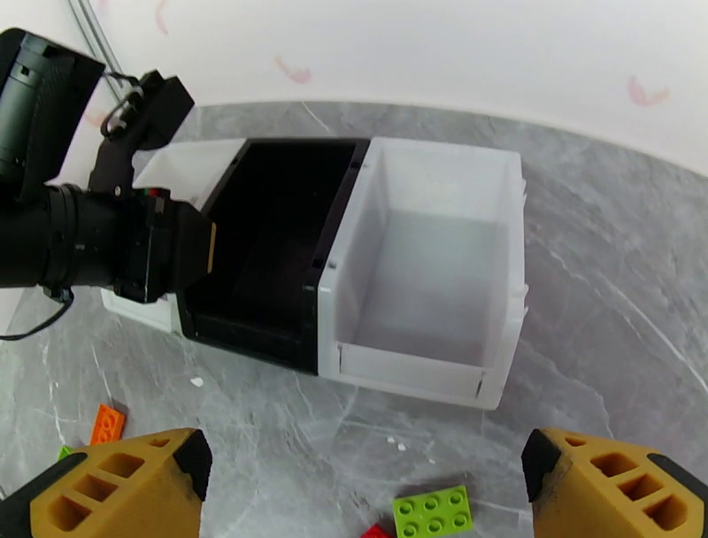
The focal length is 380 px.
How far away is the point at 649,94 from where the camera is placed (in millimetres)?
305

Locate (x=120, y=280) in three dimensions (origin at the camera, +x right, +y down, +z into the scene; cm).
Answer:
(-14.1, 0.6, 18.1)

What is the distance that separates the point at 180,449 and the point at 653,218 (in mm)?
432

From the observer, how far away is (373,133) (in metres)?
0.418

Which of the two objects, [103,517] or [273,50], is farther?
[273,50]

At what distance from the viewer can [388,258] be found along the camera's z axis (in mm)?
318

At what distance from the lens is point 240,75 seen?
0.501m

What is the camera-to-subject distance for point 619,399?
22.0 cm

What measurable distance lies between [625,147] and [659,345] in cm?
26.7

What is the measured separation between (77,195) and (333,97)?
0.401 m

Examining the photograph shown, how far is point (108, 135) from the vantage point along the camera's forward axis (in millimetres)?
188

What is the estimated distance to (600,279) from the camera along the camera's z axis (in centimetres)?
27.7

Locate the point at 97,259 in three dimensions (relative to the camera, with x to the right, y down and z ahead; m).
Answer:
(-0.143, -0.006, 0.160)

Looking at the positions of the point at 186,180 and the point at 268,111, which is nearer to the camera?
the point at 186,180

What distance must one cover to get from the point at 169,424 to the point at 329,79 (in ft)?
1.525

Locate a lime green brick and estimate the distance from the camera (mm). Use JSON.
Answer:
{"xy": [434, 511], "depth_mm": 192}

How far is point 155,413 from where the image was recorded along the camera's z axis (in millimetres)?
272

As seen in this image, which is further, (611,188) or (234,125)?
(234,125)
